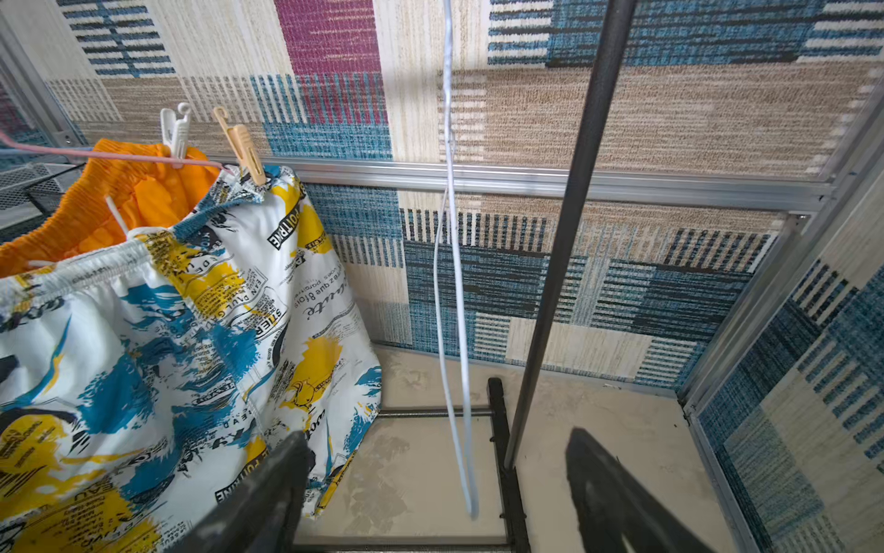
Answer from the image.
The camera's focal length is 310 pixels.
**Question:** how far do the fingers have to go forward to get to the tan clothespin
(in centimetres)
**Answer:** 28.3 cm or so.

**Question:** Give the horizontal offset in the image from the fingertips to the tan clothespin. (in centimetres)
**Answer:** Something like 21.0 cm left.

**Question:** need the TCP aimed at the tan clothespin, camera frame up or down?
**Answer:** Up.

